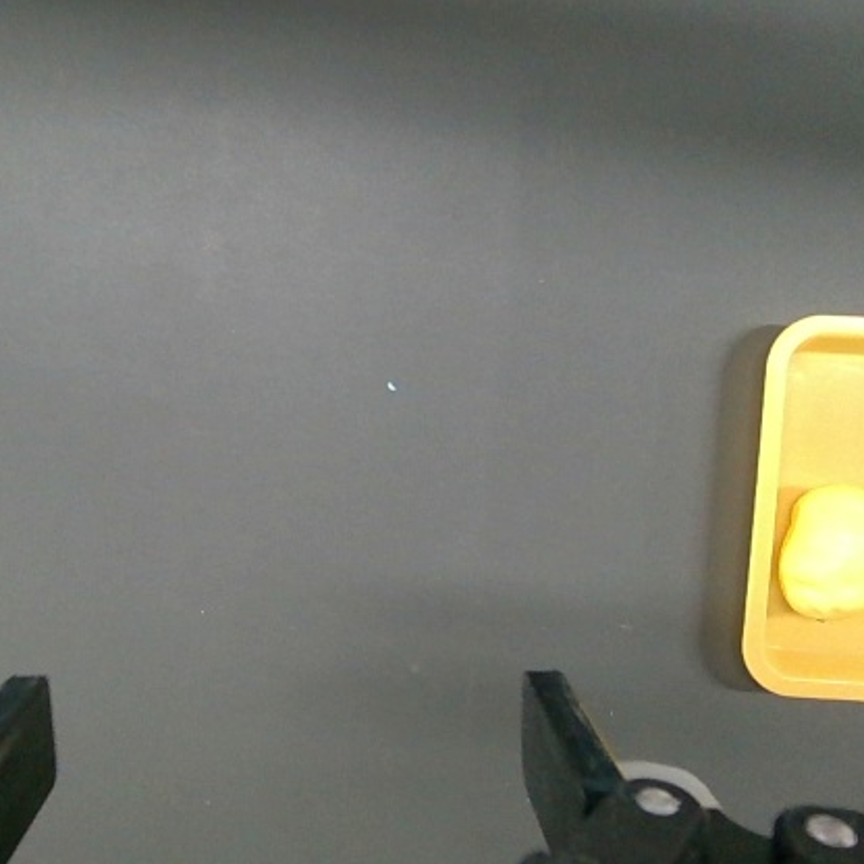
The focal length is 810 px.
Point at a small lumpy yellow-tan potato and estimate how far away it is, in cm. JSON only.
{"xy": [840, 547], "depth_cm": 52.2}
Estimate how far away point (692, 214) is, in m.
0.56
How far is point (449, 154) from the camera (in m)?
0.57
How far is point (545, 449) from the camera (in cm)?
57.6
